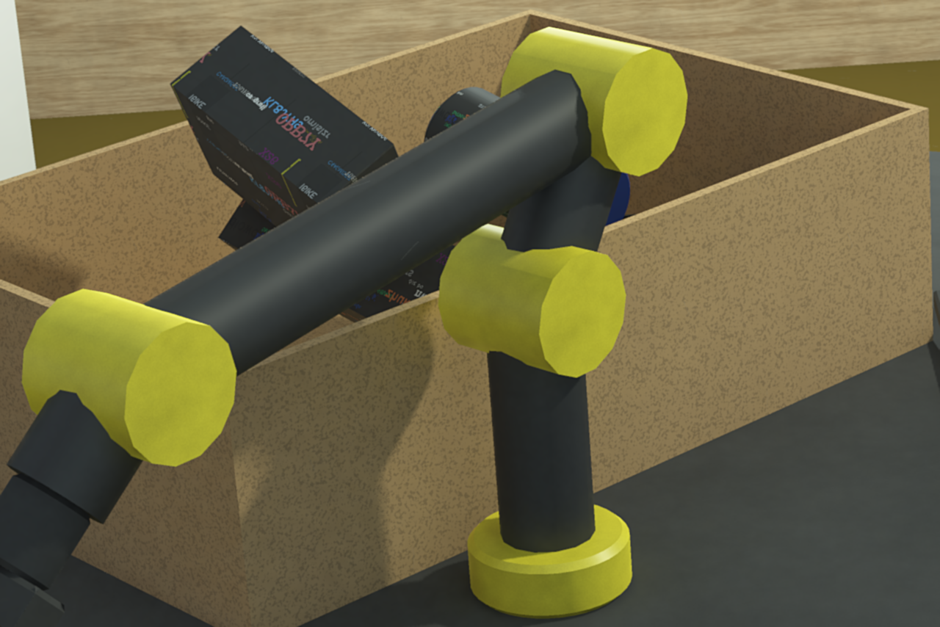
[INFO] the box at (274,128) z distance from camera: 6.8 ft
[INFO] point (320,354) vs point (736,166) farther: Point (736,166)
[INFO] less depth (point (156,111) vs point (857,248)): Point (857,248)
